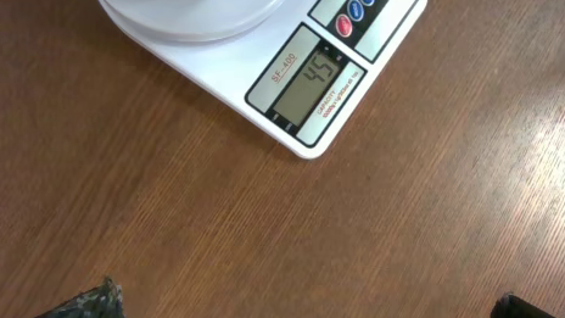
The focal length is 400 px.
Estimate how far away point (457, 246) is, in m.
0.271
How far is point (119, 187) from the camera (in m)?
0.264
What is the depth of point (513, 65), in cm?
29.6
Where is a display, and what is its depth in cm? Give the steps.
Position in the image: (296, 101)
Opposite edges: (285, 117), (329, 57)
Apparent size = √((329 − 285)² + (117 − 57)²) = 74 px
True size ≈ 5.1 cm
Distance from the camera = focal length × true size ÷ apparent size = 400 × 5.1 ÷ 74 = 27.6 cm
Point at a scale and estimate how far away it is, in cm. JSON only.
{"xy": [283, 37], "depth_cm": 26.3}
